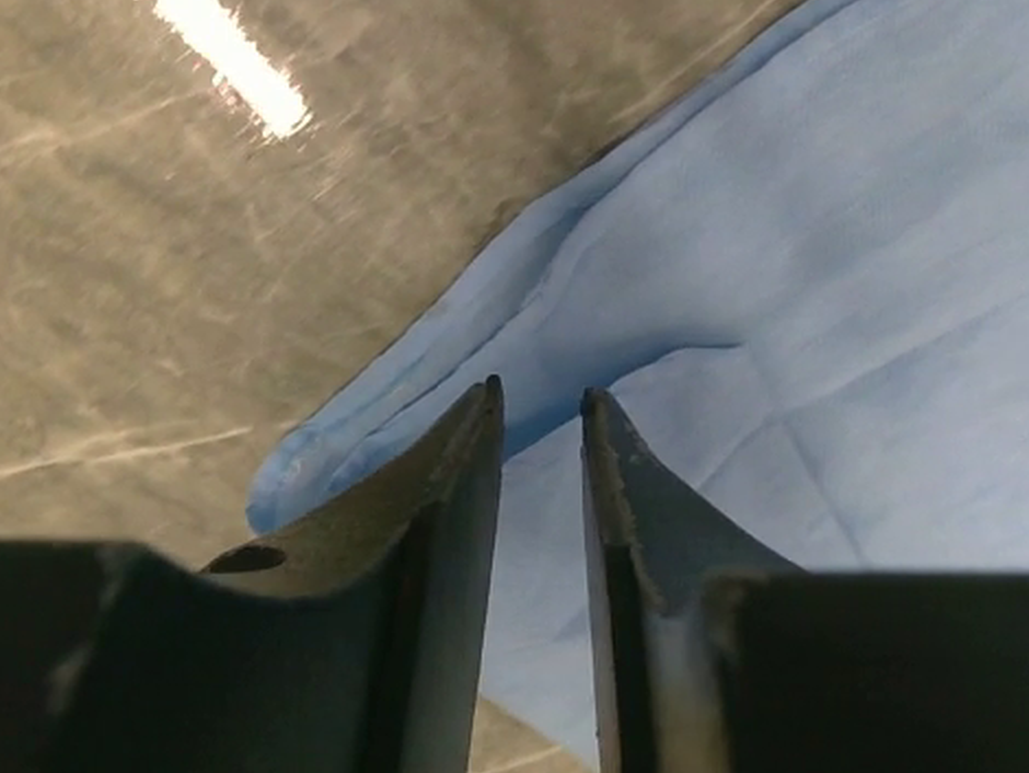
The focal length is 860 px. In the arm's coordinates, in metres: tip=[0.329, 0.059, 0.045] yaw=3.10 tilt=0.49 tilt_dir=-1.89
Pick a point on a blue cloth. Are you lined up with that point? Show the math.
Blue cloth: pixel (925, 285)
Going straight down, the gripper lands at: (524, 321)
Error right in the picture ≈ 0.088 m
Error up in the picture ≈ 0.006 m
Picture right, in the arm's axes = (cos(yaw), sin(yaw)) = (cos(3.10), sin(3.10)) = (-0.999, 0.042)
Picture up, in the arm's axes = (-sin(yaw), cos(yaw)) = (-0.042, -0.999)
Move = error right * picture right + error up * picture up = 0.088 * (-0.999, 0.042) + 0.006 * (-0.042, -0.999) = (-0.088, -0.002) m
Goal = tip + move = (0.329, 0.059) + (-0.088, -0.002) = (0.241, 0.057) m
Distance to move = sqrt((-0.088)^2 + (-0.002)^2) = 0.088 m
Lined up (within 0.02 m)? 0.088 >= 0.02, so no
